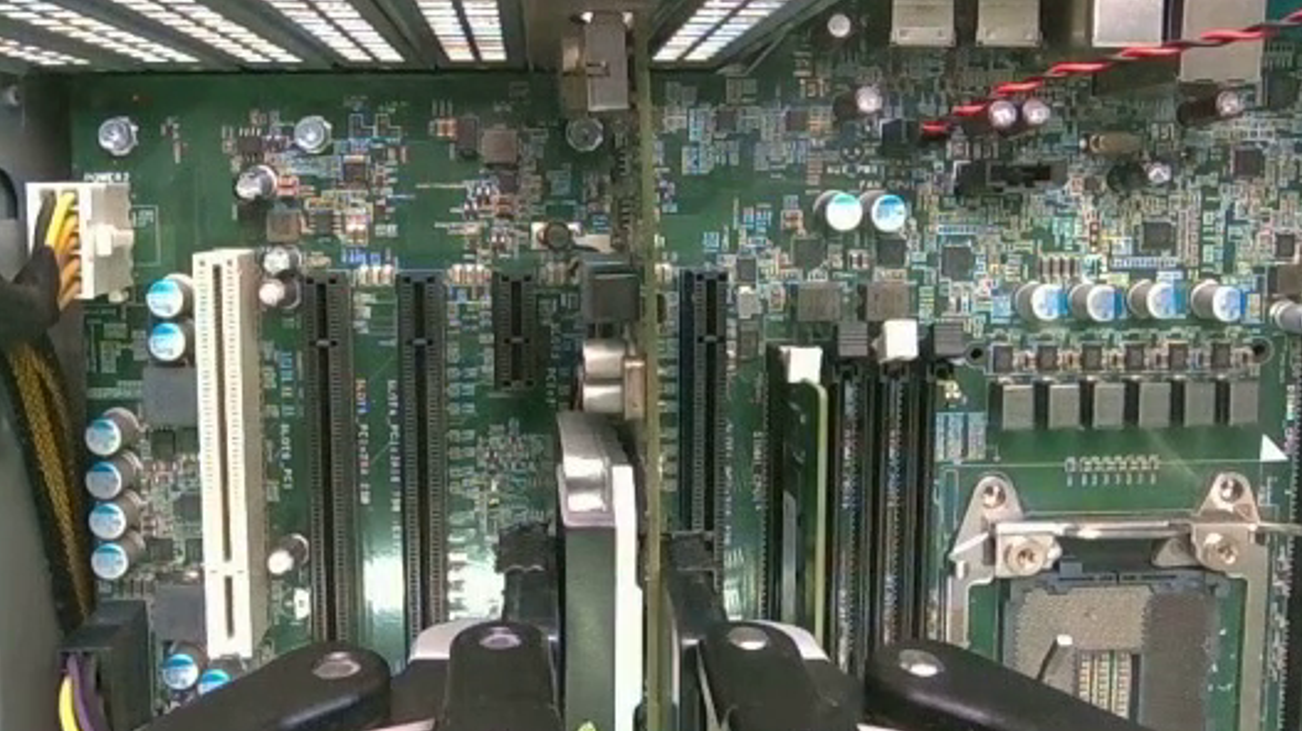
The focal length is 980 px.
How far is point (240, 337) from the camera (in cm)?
20.1
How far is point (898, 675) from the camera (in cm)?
9.8
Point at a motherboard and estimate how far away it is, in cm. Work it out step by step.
Position in the image: (1004, 334)
Edge pixels: (86, 321), (1299, 394)
Size in the image = √((1299 - 86)² + (394 - 321)²) = 1215 px
Actual size ≈ 27.5 cm
Distance = focal length × actual size / size in the image = 980 × 27.5 / 1215 = 22.2 cm
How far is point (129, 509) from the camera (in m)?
0.210
